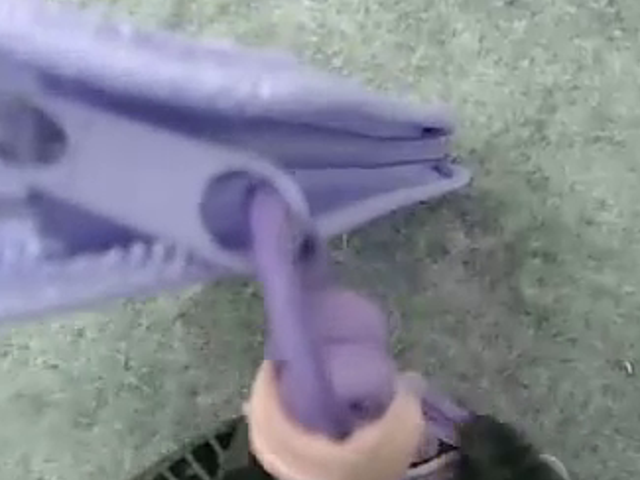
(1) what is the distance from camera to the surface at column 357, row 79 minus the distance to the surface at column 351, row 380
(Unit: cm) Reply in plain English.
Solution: From the viewpoint, the surface at column 357, row 79 is farther than the surface at column 351, row 380 by approximately 16.2 centimetres.
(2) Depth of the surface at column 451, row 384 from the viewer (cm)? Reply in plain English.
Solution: From the lens, the surface at column 451, row 384 is about 21.3 centimetres away.
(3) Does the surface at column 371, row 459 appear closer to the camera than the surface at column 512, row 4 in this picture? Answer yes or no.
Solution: Yes
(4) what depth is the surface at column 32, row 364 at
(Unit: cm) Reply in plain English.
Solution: In camera coordinates, the surface at column 32, row 364 has a depth of 24.7 centimetres.
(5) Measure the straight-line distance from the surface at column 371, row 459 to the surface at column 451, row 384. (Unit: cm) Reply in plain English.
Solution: The distance of the surface at column 371, row 459 from the surface at column 451, row 384 is about 10.2 centimetres.
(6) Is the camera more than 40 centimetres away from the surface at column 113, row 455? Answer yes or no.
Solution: No
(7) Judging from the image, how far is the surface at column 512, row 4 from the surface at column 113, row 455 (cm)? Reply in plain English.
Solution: The segment joining the surface at column 512, row 4 and the surface at column 113, row 455 has a length of 17.7 centimetres.
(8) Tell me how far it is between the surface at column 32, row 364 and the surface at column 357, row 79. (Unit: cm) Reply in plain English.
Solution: From the surface at column 32, row 364 to the surface at column 357, row 79 it is 12.7 centimetres.
